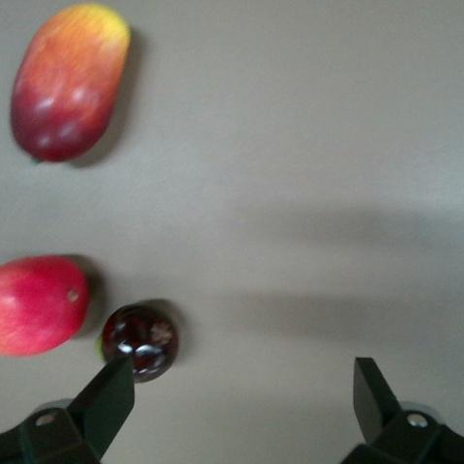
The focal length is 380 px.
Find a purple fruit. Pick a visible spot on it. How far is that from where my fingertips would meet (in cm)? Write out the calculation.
Where the fingertips would meet: pixel (243, 377), depth ~ 16.4 cm
Purple fruit: pixel (139, 340), depth ~ 27.8 cm
Ahead = object depth - fingertip depth = 27.8 - 16.4 = 11.4 cm
Right of the fingertips ~ -8.4 cm
Down from the fingertips ~ 1.6 cm
Total distance = sqrt(ahead**2 + right**2 + down**2) = sqrt(11.4**2 + (-8.4)**2 + 1.6**2) = 14.3 cm
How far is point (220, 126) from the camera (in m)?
0.310
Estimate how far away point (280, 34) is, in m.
0.303
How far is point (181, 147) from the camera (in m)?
0.311
